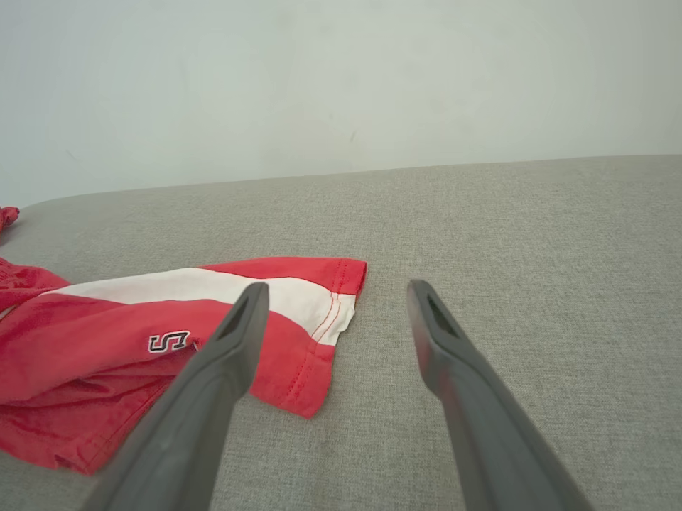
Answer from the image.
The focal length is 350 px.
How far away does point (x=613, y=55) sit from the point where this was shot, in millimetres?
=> 467
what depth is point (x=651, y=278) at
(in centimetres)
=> 22.0
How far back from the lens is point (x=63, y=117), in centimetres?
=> 69.6
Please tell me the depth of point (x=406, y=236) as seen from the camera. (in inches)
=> 11.6
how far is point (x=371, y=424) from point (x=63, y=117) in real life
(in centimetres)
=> 84.1
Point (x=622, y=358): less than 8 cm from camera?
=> no
